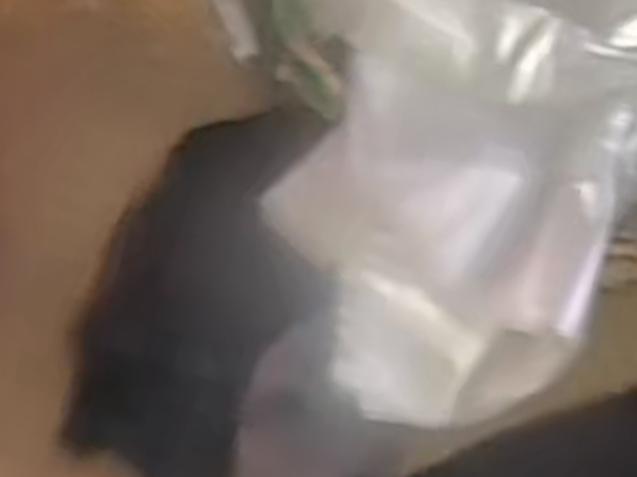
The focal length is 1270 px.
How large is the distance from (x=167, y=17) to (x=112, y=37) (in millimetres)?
34

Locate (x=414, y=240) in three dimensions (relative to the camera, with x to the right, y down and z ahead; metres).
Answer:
(0.043, 0.001, 0.583)

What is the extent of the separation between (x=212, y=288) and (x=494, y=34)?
0.191m

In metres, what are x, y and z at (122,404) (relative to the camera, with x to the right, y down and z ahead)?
(-0.092, 0.078, 0.589)

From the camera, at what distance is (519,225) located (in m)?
0.581

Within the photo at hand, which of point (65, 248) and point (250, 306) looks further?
point (65, 248)

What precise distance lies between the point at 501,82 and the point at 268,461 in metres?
0.225

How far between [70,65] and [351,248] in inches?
8.78

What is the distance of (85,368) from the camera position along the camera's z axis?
23.56 inches

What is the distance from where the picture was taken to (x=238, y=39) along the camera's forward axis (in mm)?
709

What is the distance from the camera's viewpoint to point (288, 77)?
2.218 feet

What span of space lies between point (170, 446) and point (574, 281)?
0.198 metres

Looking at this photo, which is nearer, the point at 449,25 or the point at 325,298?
the point at 325,298

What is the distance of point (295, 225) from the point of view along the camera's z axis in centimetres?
60.2

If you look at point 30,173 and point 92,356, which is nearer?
point 92,356

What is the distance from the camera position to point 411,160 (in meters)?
0.591

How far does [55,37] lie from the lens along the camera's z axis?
72.3cm

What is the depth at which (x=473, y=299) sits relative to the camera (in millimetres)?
578

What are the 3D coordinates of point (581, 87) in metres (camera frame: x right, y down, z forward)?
(0.125, -0.072, 0.623)

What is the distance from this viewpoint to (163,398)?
58.6cm

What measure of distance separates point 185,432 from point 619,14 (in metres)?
0.298
